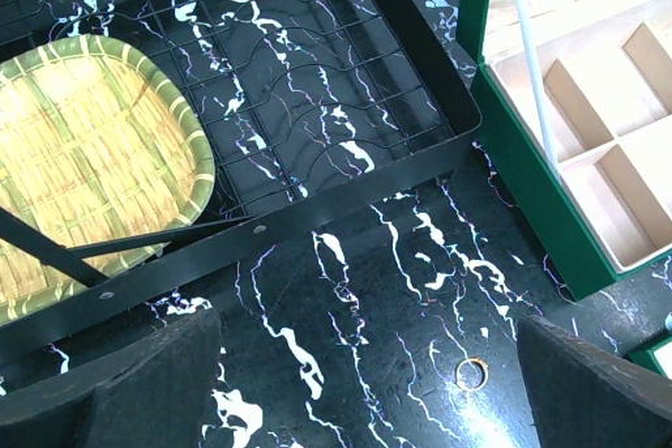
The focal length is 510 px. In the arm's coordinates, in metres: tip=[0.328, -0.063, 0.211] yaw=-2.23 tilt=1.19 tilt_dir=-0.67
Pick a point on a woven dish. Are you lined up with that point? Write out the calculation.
Woven dish: at (81, 140)
Going straight down, the gripper lands at: (362, 388)
Gap right in the picture ≈ -0.195 m
Gap up in the picture ≈ 0.155 m
Picture right, in the arm's axes = (cos(yaw), sin(yaw)) = (cos(-2.23), sin(-2.23)) = (-0.612, -0.790)
Picture up, in the arm's axes = (-sin(yaw), cos(yaw)) = (0.790, -0.612)
Move = gap right × picture right + gap up × picture up = -0.195 × (-0.612, -0.790) + 0.155 × (0.790, -0.612) = (0.242, 0.059) m
New position = tip + move = (0.328, -0.063) + (0.242, 0.059) = (0.570, -0.004) m
Length of the move = √(0.242² + 0.059²) = 0.249 m
Lined up (within 0.02 m)? 0.249 ≥ 0.02, so no
